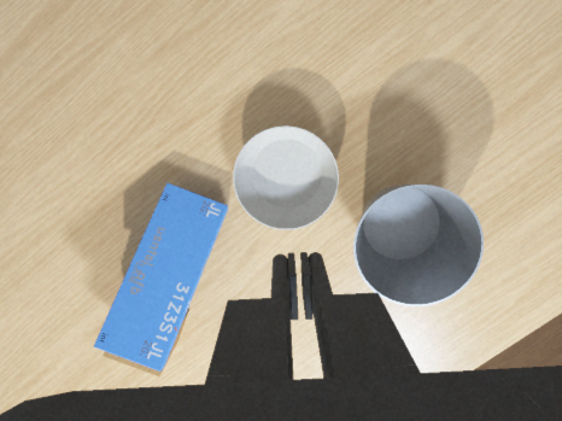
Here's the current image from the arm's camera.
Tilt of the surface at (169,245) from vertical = 64 deg
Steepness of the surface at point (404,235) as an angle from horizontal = 0 deg
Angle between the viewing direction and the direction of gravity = 16 deg
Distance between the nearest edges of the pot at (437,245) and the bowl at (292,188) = 2.7 cm
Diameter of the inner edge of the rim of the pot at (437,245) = 10.1 cm
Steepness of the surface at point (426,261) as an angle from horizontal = 77 deg
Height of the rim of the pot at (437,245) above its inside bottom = 6.5 cm
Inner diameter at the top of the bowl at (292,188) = 9.1 cm
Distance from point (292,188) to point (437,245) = 14.8 cm
